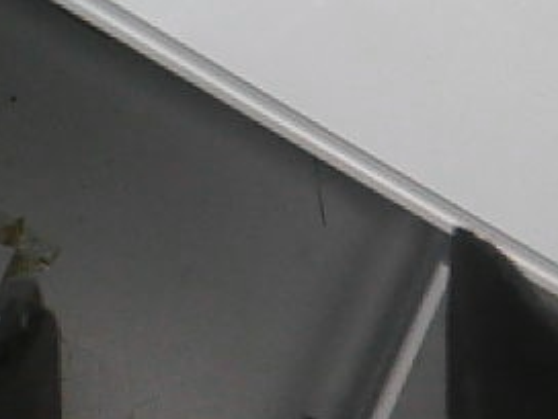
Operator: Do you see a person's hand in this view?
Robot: No, there isn't one.
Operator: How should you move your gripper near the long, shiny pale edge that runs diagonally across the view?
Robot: Move slowly and keep the contact light so you don't scrape or bump the edge.
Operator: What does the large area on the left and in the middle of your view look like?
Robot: A plain, dark grey surface.
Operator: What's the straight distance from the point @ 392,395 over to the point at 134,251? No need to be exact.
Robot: 32 cm.
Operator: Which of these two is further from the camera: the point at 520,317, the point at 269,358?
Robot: The point at 269,358.
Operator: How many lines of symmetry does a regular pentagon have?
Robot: A regular pentagon has five lines of symmetry.
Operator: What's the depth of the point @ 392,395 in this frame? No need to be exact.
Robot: 108 cm.
